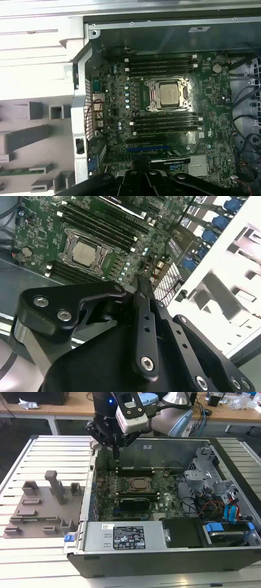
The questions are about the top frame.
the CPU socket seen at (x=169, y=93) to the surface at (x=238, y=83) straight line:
0.168 m
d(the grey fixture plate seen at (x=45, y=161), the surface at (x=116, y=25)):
0.327 m
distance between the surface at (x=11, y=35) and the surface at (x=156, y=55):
0.342 m
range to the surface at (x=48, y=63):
0.373 m
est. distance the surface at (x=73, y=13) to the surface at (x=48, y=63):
0.132 m
